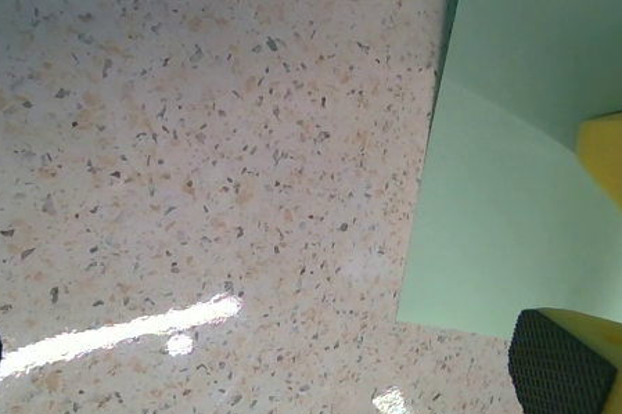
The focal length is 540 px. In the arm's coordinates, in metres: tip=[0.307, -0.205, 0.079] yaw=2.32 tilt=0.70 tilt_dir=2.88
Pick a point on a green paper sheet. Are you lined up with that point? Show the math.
Green paper sheet: pixel (571, 28)
Spot straight below the gripper: (110, 229)
Gap right in the image ≈ 0.158 m
Gap up in the image ≈ 0.059 m
Image right, in the arm's axes = (cos(yaw), sin(yaw)) = (cos(2.32), sin(2.32)) = (-0.681, 0.732)
Image up, in the arm's axes = (-sin(yaw), cos(yaw)) = (-0.732, -0.681)
Move = gap right * image right + gap up * image up = 0.158 * (-0.681, 0.732) + 0.059 * (-0.732, -0.681) = (-0.151, 0.075) m
New position = tip + move = (0.307, -0.205) + (-0.151, 0.075) = (0.156, -0.130) m
Distance to move = sqrt((-0.151)^2 + 0.075^2) = 0.169 m
Lined up (within 0.02 m)? 0.169 >= 0.02, so no
